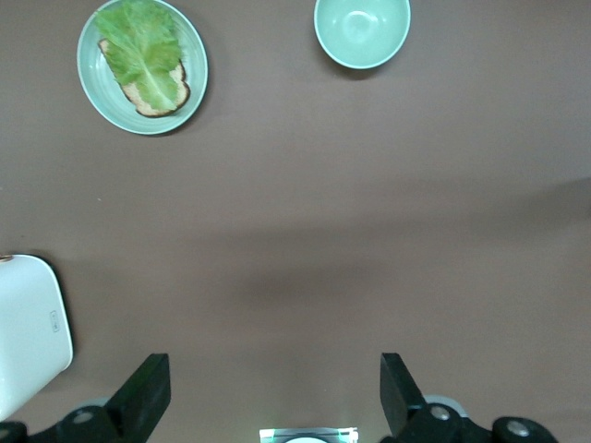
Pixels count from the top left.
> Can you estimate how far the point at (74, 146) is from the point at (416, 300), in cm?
64.9cm
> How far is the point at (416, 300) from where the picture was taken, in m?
0.646m
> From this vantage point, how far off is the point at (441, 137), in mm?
582mm
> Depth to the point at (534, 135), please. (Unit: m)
0.579m
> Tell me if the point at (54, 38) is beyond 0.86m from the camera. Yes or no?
No
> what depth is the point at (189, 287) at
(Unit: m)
0.646m
